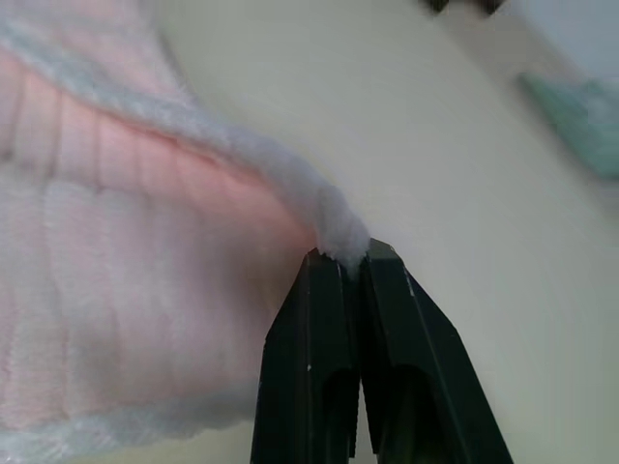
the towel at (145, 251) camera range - 10.0cm.
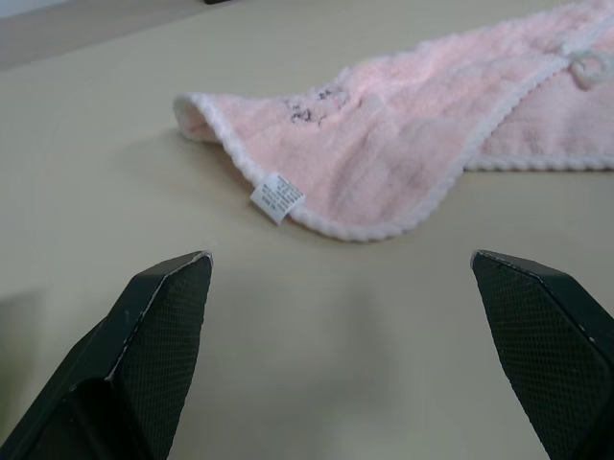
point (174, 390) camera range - 7.3cm.
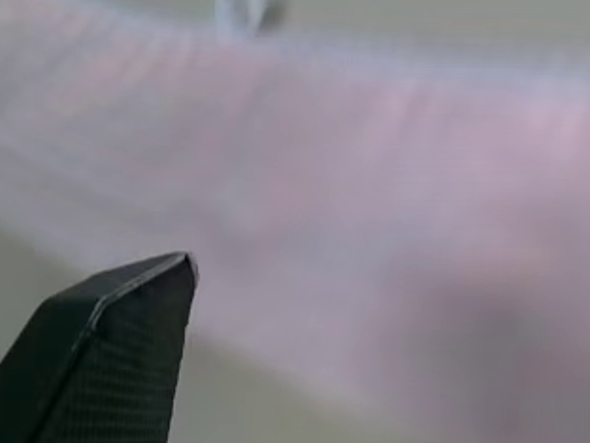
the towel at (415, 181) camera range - 22.1cm.
